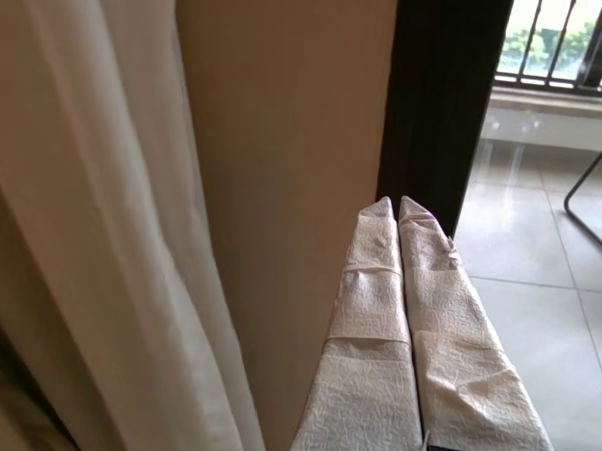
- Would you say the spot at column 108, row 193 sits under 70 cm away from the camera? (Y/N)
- Y
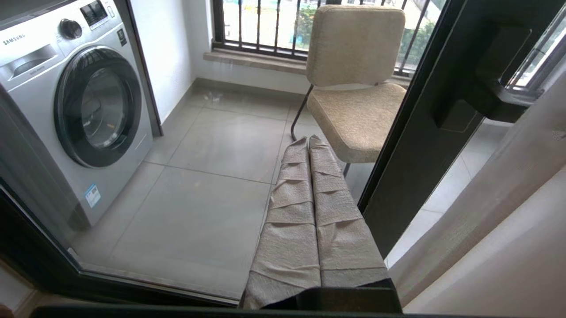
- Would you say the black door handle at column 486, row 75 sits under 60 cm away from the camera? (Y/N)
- Y
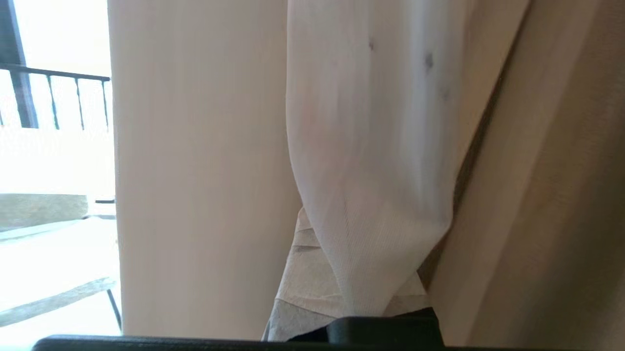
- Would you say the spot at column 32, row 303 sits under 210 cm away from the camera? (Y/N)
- Y
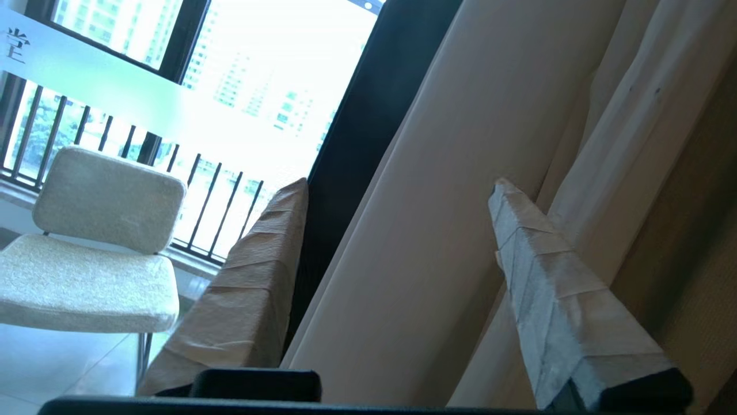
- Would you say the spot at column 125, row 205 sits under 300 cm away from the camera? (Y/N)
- Y
